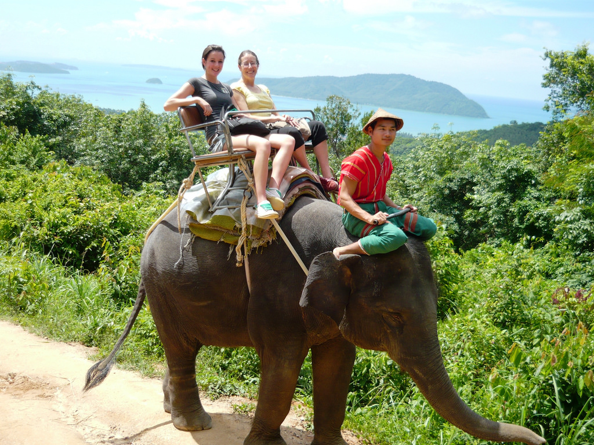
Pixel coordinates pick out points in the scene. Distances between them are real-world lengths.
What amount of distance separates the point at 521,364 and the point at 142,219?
6517mm

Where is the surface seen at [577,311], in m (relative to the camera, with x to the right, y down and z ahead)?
(2.59, 0.82, 4.89)

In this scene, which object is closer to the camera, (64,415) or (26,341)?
(64,415)

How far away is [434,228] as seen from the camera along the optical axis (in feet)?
10.1

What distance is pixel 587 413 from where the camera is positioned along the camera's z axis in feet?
11.9

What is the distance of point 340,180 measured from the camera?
10.4 ft

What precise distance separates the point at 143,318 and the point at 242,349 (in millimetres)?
1355

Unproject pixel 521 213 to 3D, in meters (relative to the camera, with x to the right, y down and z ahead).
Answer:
(5.50, -0.22, 12.97)

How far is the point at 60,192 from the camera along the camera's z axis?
9.45m

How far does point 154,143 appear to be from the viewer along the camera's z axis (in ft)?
57.2

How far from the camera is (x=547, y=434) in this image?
3.81m

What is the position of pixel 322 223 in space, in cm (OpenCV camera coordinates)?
(17, 1, 340)

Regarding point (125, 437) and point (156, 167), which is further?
point (156, 167)

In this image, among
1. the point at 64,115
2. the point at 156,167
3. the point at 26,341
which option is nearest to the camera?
the point at 26,341

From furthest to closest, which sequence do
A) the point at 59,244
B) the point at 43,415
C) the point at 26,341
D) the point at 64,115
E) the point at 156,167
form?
1. the point at 64,115
2. the point at 156,167
3. the point at 59,244
4. the point at 26,341
5. the point at 43,415

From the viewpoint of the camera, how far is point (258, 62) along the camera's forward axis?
164 inches

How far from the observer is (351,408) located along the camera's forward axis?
193 inches

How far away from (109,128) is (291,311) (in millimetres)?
16332

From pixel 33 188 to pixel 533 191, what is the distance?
11.2 metres

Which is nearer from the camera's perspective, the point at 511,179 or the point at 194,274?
the point at 194,274

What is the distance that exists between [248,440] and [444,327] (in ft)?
9.26

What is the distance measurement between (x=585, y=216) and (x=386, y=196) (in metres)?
8.40

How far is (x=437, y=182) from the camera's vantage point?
53.4ft
